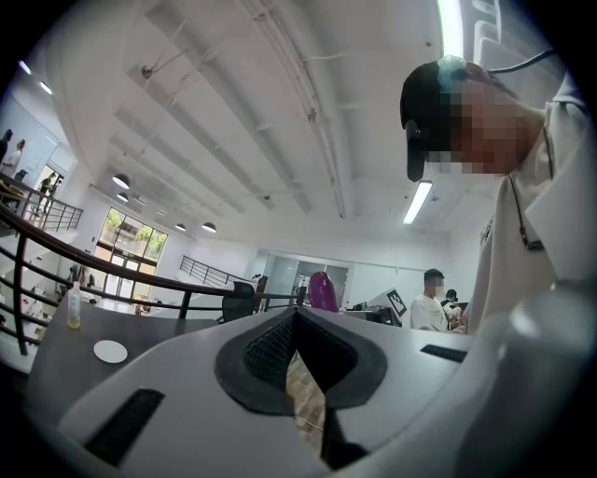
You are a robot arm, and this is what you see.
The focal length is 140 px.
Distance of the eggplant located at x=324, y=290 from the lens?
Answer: 21.9 cm
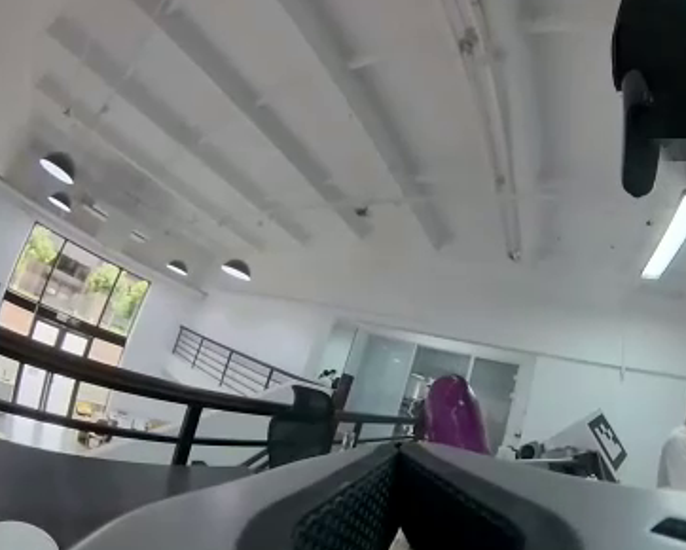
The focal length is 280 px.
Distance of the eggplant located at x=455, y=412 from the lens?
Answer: 18.5 cm
